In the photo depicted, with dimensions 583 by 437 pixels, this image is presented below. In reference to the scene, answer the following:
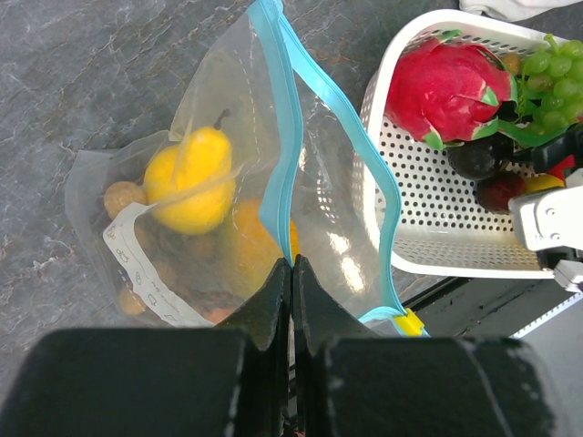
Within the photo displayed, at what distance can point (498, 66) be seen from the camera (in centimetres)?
33.5

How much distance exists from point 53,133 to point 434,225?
412 mm

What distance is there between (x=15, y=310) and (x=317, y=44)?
15.38 inches

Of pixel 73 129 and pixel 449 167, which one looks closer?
pixel 73 129

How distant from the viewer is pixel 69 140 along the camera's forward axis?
0.319 meters

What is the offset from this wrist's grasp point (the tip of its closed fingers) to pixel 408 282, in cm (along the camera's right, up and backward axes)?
(14.1, -6.0, -29.6)

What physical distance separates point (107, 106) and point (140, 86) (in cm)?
3.4

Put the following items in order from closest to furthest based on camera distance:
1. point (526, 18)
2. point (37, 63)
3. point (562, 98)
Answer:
point (37, 63) → point (562, 98) → point (526, 18)

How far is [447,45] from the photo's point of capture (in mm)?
326

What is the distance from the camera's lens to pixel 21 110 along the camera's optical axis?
1.001 feet

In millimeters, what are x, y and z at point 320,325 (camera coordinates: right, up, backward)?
(5, -24, -81)

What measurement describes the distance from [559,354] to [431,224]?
33.5cm

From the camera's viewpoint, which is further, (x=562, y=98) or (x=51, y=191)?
(x=562, y=98)

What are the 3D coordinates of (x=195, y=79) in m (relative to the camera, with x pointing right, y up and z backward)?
(-0.096, 0.133, -0.337)

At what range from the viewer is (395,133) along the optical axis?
402mm

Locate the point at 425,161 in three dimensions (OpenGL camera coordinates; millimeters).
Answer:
(154, 69, -424)

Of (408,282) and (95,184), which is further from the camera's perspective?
(408,282)

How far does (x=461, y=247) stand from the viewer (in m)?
0.427

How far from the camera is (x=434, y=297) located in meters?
0.463

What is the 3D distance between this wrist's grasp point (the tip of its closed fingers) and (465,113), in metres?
0.257

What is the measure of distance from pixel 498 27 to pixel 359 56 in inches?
5.17

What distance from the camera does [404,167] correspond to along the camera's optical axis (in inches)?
16.30

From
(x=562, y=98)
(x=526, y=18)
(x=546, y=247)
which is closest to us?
(x=546, y=247)

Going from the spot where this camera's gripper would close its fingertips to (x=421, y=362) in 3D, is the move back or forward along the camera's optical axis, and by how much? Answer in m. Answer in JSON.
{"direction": "back", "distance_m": 0.117}

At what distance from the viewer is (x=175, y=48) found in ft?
1.085

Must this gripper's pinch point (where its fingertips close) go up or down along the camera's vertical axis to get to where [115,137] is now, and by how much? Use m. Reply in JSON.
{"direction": "up", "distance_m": 0.095}
